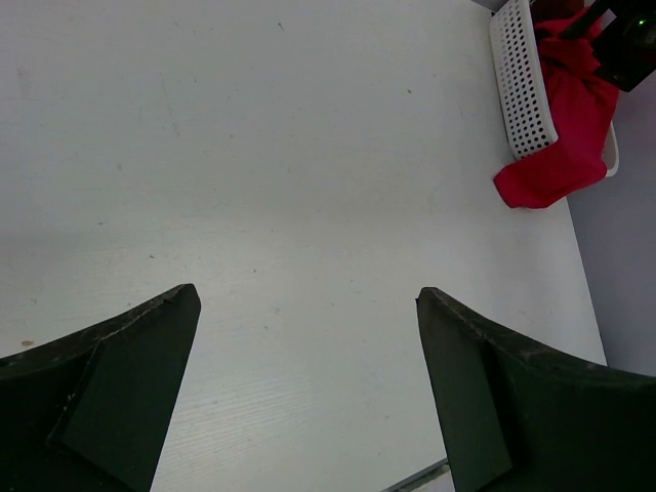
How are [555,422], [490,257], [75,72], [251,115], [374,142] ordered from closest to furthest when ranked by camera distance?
[555,422] < [75,72] < [251,115] < [374,142] < [490,257]

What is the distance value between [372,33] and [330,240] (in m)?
0.314

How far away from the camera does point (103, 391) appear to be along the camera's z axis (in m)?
0.087

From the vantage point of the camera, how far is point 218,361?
13.99 inches

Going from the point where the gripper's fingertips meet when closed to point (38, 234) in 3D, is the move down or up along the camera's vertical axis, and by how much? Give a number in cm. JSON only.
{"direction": "up", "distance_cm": 2.9}

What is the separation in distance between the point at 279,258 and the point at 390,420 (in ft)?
0.715

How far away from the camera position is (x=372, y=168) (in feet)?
1.650

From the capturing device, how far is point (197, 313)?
0.151 meters

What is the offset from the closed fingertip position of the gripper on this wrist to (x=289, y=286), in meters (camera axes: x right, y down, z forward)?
(-0.026, 0.020, 0.258)

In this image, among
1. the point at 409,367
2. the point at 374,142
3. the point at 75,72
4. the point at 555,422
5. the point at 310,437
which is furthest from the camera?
the point at 374,142

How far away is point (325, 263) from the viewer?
43.7 cm

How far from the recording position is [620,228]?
74.8 cm

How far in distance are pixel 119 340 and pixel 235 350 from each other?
0.282 meters

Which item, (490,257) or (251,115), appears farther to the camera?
(490,257)

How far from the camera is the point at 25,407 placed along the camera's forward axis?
65mm

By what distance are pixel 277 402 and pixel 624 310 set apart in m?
0.718

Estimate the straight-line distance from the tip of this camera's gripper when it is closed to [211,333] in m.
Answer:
0.234

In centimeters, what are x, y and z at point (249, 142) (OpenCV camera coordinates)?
(-7.3, -11.0, 41.5)

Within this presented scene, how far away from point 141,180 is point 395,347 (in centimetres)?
32.0

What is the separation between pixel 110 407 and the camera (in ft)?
0.295

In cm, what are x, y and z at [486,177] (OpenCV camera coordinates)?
(26.2, -11.4, 63.3)

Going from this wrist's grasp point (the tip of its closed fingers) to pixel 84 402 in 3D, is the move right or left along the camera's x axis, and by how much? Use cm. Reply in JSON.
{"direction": "left", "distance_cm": 4.2}

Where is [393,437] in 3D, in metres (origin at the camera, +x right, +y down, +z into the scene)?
(0.080, 0.206, 0.441)

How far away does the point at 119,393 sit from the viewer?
9.4cm

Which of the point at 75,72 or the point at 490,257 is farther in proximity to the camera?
the point at 490,257

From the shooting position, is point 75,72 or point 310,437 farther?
point 310,437

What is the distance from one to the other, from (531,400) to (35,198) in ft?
1.157
